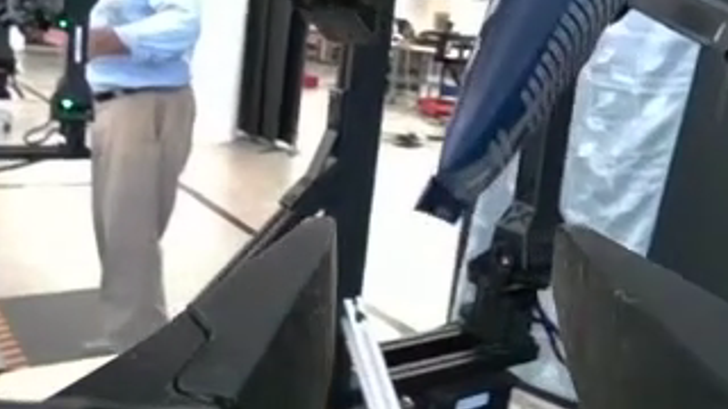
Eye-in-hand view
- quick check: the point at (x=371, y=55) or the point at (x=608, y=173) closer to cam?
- The point at (x=371, y=55)
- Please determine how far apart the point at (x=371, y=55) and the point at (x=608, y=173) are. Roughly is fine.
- 1.8 m
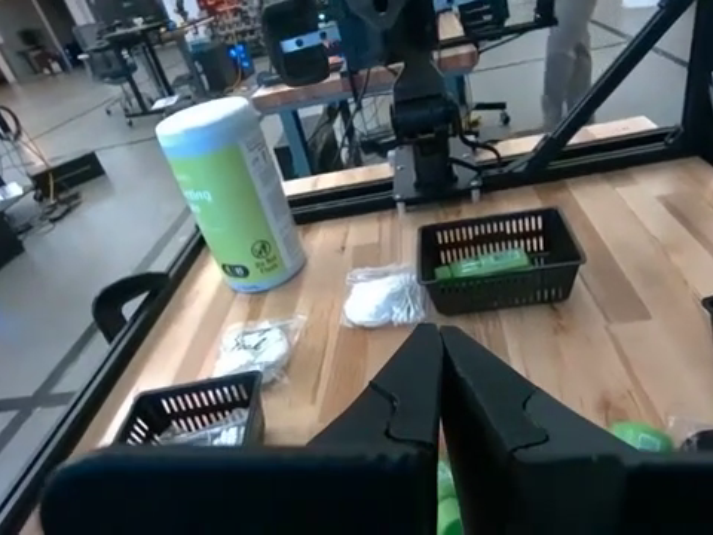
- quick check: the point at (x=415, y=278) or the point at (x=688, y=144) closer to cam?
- The point at (x=415, y=278)
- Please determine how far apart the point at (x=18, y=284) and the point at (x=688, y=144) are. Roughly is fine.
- 3.6 m
